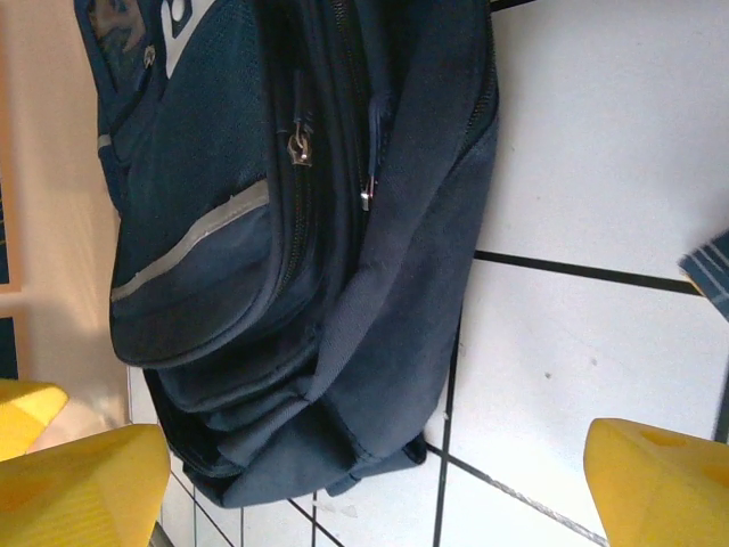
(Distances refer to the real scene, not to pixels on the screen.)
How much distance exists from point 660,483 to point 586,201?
0.374 feet

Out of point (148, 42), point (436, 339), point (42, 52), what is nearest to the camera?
point (436, 339)

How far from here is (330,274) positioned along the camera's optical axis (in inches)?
6.72

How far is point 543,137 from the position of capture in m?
0.170

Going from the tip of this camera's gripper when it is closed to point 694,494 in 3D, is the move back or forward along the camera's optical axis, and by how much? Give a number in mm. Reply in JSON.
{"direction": "back", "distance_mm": 30}

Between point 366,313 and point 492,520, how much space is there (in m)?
0.119

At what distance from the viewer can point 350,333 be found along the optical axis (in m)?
0.166

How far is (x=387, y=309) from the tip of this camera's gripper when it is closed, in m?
0.096

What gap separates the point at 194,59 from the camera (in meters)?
0.222

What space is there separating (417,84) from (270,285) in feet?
0.297

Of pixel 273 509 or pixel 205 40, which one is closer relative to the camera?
pixel 205 40

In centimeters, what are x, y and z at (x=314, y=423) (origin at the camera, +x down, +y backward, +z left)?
(6.9, -21.3, 2.3)

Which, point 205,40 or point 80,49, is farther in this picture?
point 80,49

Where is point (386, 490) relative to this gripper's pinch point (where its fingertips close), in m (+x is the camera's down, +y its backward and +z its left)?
(0.085, -0.159, -0.011)

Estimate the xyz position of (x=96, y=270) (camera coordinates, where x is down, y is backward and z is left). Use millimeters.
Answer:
(-11, -613, 368)

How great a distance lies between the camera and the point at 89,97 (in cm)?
56.6

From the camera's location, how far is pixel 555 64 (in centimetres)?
16.4

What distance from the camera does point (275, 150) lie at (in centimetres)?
16.6

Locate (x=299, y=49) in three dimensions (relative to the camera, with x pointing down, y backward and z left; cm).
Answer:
(-8.6, -16.9, 2.5)

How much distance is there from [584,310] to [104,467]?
15.6 centimetres

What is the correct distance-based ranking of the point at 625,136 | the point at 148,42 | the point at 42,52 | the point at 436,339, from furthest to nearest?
the point at 42,52 → the point at 148,42 → the point at 436,339 → the point at 625,136

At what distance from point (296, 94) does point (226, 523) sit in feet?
1.313

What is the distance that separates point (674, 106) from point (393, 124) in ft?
0.292

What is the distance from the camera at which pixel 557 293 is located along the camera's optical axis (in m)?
0.172

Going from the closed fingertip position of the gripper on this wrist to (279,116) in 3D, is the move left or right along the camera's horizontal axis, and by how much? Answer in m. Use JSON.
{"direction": "left", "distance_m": 0.033}

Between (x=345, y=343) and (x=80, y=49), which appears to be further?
(x=80, y=49)

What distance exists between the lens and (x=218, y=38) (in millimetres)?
200
